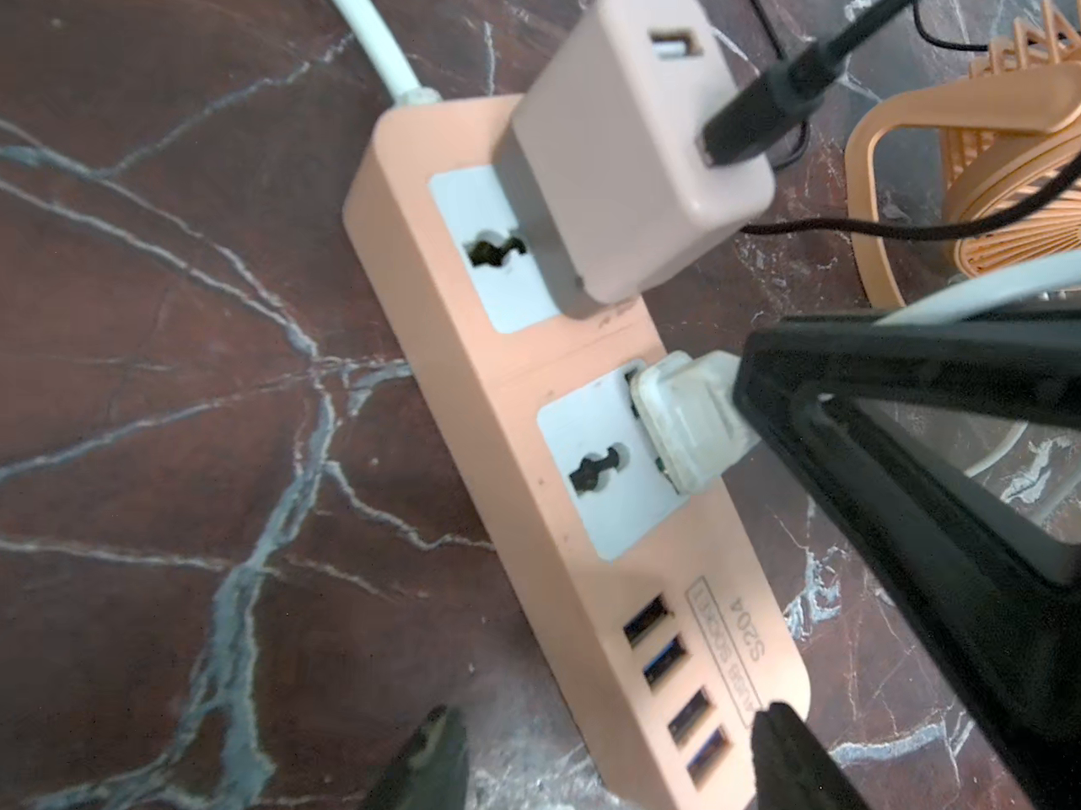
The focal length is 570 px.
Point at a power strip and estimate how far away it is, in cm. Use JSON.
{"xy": [635, 571], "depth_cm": 12.3}
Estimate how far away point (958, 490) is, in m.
0.095
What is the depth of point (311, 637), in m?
0.115
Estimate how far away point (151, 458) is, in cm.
10.7
